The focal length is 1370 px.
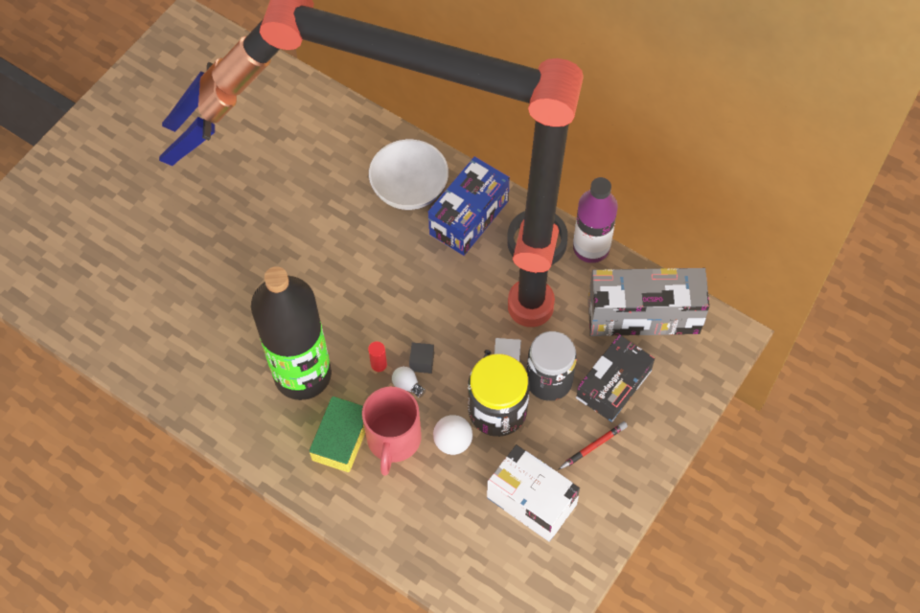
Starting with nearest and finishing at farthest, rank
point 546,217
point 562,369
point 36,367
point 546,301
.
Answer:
1. point 546,217
2. point 562,369
3. point 546,301
4. point 36,367

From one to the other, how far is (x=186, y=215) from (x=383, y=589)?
95.3cm

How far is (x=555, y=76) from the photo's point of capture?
5.186 ft

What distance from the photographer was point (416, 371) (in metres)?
2.059

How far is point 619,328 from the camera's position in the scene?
81.18 inches

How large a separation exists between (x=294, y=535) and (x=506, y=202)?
97.6 cm

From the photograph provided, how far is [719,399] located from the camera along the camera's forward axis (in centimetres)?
203.8

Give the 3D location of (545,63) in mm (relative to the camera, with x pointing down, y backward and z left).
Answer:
(-283, -1597, -100)

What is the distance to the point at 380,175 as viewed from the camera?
7.214 ft

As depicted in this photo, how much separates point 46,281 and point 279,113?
0.466 metres

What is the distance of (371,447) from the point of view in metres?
1.988

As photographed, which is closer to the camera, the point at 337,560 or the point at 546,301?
the point at 546,301

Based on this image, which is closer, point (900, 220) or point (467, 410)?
point (467, 410)

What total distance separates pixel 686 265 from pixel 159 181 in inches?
39.88

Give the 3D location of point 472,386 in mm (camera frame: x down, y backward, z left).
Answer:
(113, -1926, -18)

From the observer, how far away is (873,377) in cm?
294.9

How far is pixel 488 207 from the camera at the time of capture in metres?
2.119
